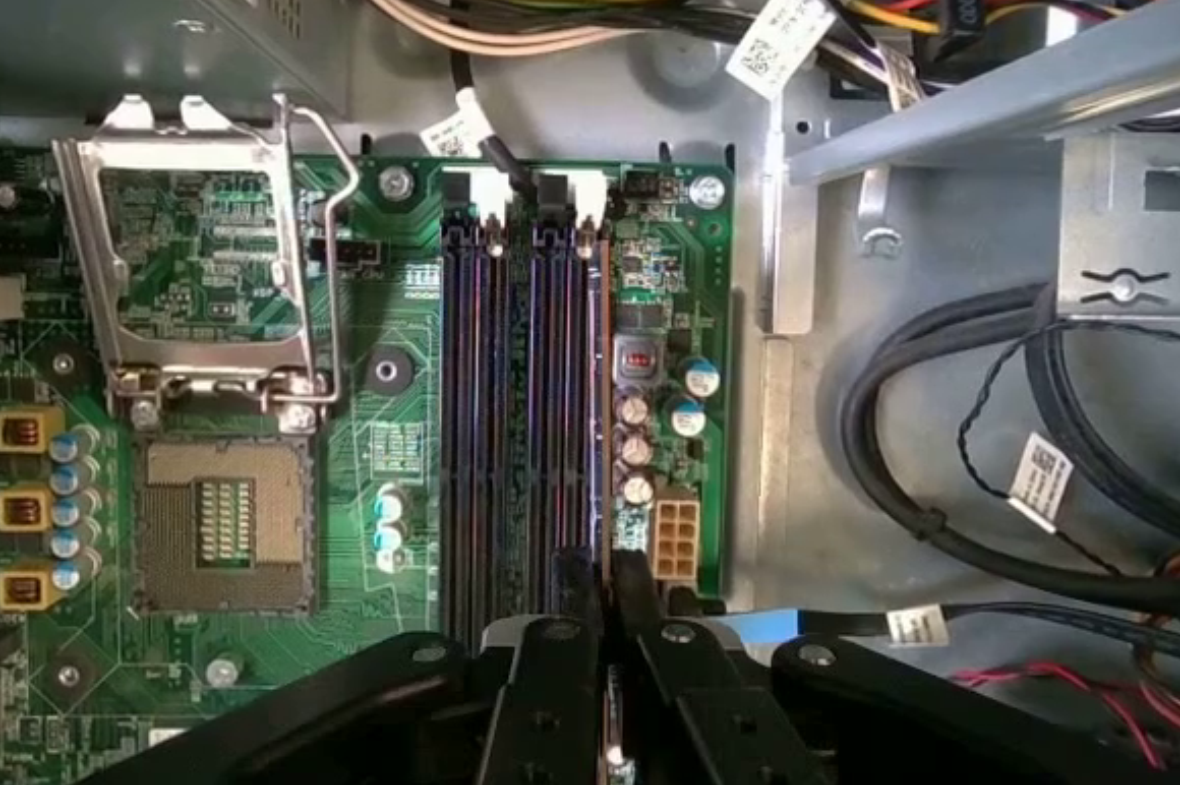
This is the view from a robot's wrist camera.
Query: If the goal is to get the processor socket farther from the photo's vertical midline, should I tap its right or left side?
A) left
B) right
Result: B) right
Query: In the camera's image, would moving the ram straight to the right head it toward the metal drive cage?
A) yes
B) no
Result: A) yes
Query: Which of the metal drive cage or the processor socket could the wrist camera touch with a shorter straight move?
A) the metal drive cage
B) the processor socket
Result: A) the metal drive cage
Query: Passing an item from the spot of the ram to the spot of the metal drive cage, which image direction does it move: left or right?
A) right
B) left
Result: A) right
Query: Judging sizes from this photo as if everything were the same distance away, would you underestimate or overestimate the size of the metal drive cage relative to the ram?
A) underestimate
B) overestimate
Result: B) overestimate
